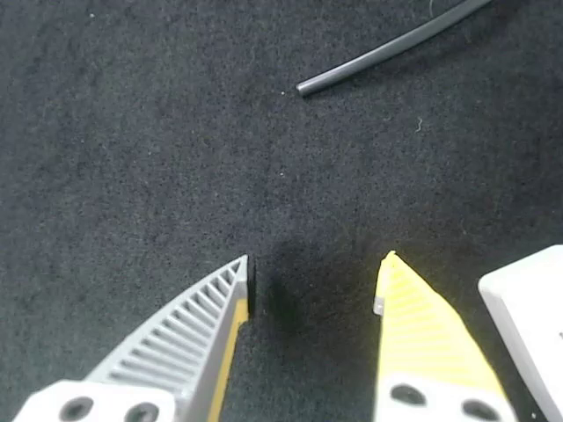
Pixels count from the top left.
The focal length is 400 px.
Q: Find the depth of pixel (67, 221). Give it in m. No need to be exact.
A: 0.14
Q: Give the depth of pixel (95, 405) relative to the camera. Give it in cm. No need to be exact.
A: 7
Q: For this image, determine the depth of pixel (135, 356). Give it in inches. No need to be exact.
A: 3
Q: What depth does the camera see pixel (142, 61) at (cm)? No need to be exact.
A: 14
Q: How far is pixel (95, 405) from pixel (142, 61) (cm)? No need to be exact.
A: 11
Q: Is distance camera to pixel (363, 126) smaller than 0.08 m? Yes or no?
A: no
